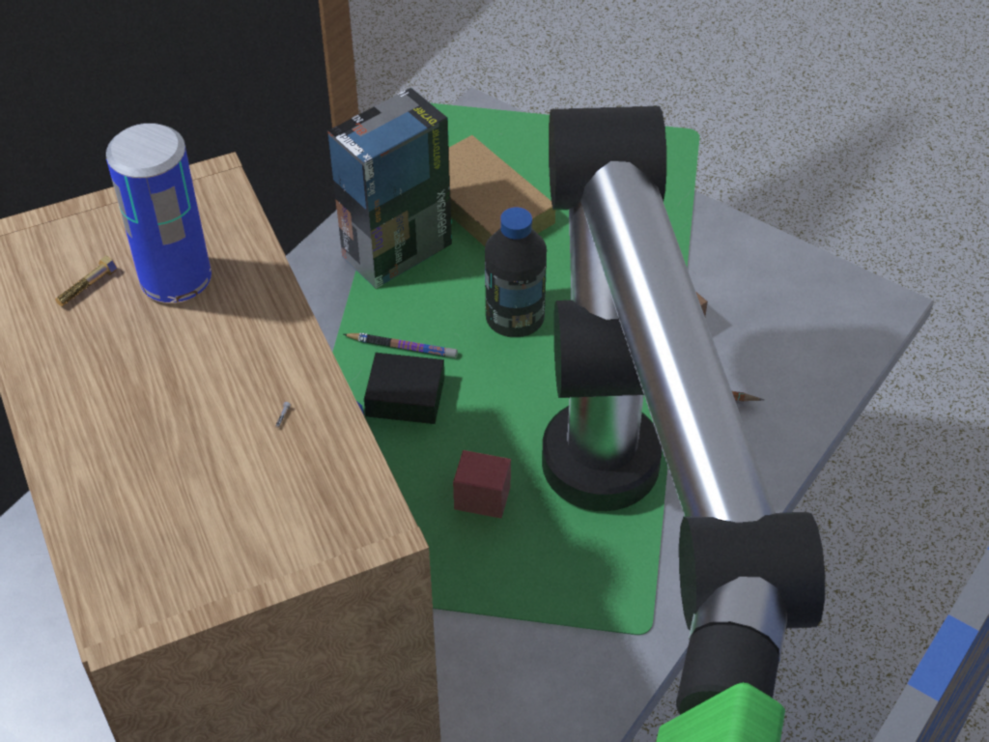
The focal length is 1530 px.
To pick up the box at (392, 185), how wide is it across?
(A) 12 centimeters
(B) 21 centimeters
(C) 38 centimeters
A
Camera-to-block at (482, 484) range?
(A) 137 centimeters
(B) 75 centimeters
A
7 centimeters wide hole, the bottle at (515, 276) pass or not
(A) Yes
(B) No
A
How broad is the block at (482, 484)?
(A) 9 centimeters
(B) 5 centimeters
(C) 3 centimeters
B
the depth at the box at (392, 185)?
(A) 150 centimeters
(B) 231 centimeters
A
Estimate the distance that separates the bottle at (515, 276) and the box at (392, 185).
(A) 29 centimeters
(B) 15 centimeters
B
